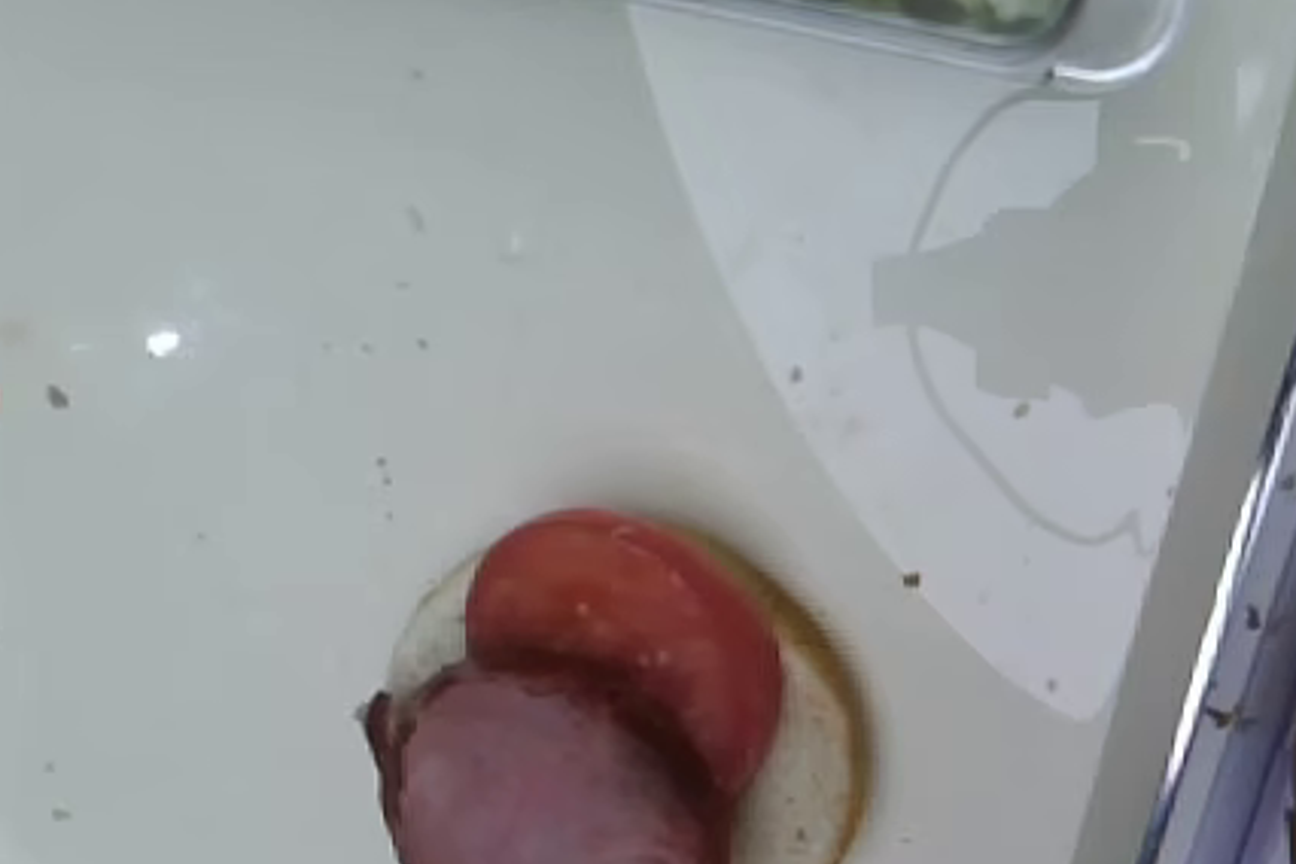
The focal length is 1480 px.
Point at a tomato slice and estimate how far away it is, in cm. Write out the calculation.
Position in the image: (600, 588)
Edge pixels: (490, 551), (781, 703)
Size in pixels = √((781 - 490)² + (703 - 551)²) = 328 px
Physical size ≈ 5.4 cm
Depth = focal length · physical size / size in pixels = 1480 · 5.4 / 328 = 24.4 cm
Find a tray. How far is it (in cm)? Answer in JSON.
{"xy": [290, 287], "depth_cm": 25.8}
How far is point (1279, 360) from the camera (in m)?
0.230
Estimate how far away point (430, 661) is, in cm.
26.1
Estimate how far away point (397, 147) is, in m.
0.245
